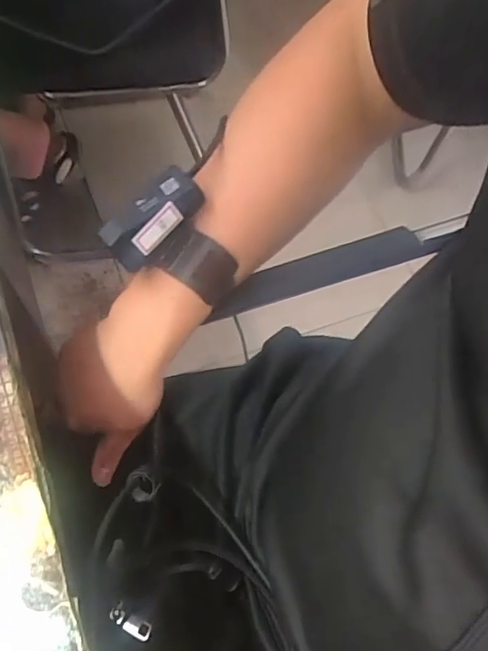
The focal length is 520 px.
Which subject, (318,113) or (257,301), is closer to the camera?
(318,113)

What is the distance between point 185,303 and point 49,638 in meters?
0.24

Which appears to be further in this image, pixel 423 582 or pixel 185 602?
pixel 185 602

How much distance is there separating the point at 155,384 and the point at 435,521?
229 mm

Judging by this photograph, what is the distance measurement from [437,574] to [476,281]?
127 millimetres

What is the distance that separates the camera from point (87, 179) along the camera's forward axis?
1.27 metres

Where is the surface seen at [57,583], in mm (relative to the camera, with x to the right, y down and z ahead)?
(-86, 120, 211)

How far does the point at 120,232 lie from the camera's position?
0.34 meters

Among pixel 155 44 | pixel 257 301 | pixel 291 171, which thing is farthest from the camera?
pixel 155 44

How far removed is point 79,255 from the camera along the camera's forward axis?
1.18 meters

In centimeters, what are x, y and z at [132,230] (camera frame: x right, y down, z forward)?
(-7.5, -5.6, 34.5)

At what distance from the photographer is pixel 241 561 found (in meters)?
0.36

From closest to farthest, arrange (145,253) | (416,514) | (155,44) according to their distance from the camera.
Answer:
(416,514) → (145,253) → (155,44)

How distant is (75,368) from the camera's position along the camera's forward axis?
41.6 centimetres

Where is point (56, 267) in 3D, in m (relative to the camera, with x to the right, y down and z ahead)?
(-0.432, -0.120, 1.173)

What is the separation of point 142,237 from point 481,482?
23.8cm

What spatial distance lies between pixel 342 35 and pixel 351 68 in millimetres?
18

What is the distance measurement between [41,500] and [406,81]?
296 mm

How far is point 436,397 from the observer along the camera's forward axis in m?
0.24

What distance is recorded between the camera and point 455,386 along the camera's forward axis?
9.40 inches

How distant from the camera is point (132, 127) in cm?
142.8

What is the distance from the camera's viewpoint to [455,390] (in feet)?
0.78

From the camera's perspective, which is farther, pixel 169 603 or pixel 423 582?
pixel 169 603
